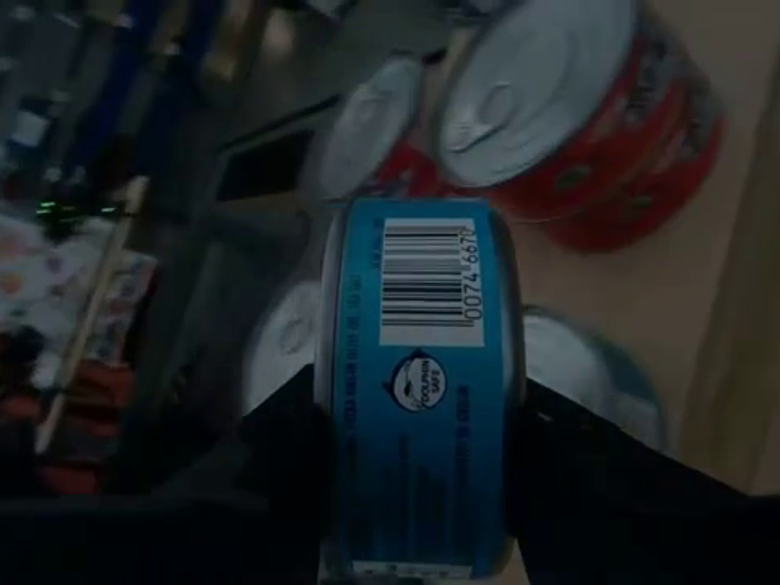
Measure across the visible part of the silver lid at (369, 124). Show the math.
Physical size ≈ 7.9 cm
Edges: (317, 194), (417, 61)
Size in pixels = sqrt((417 - 317)^2 + (194 - 61)^2) = 166 px
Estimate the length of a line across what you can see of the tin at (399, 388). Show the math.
Physical size ≈ 3.3 cm
Edges: (316, 388), (522, 388)
Size in pixels = 522 - 316 = 206 px
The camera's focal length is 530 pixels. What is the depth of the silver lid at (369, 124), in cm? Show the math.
Depth = focal length * physical size / size in pixels = 530 * 7.9 / 166 = 25.2 cm
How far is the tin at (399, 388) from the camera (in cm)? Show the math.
Depth = focal length * physical size / size in pixels = 530 * 3.3 / 206 = 8.5 cm
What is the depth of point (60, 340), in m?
2.19
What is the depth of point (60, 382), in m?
2.07
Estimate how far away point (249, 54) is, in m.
3.53
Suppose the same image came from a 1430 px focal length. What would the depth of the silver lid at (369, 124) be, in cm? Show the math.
Depth = focal length * physical size / size in pixels = 1430 * 7.9 / 166 = 68.1 cm
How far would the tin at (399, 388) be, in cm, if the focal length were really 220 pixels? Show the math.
Depth = focal length * physical size / size in pixels = 220 * 3.3 / 206 = 3.5 cm
